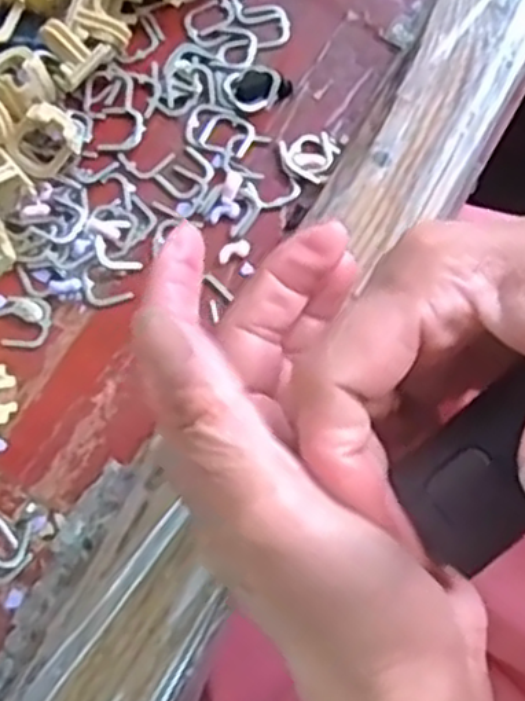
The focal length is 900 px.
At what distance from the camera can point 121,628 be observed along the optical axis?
29.2 cm

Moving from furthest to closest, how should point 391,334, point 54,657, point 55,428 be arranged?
1. point 55,428
2. point 54,657
3. point 391,334

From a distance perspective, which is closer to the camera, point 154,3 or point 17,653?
point 17,653

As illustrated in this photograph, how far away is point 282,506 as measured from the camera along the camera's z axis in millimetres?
187

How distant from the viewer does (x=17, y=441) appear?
0.318m

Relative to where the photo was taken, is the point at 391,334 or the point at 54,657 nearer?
the point at 391,334

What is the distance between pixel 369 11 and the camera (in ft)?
1.150

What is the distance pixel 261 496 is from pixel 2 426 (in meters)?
0.160

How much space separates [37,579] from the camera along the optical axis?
1.012 feet

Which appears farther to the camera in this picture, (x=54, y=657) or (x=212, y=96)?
(x=212, y=96)

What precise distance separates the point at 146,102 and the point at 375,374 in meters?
0.191

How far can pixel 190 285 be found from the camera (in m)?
0.248

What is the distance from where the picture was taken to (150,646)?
29.0 cm

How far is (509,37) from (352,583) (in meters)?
0.228

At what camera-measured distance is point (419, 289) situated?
198mm

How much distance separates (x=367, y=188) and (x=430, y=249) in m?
0.123

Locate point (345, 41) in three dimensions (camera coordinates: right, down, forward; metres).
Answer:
(0.033, -0.122, 0.349)

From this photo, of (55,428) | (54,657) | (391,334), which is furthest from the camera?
(55,428)

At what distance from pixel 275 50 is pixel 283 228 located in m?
0.075

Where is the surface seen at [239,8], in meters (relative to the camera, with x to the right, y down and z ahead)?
(-0.009, -0.136, 0.351)

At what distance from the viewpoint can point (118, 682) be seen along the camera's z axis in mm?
288

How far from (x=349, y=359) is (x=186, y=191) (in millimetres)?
158

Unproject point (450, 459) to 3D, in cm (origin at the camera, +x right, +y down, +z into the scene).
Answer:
(4.3, 2.5, 21.0)
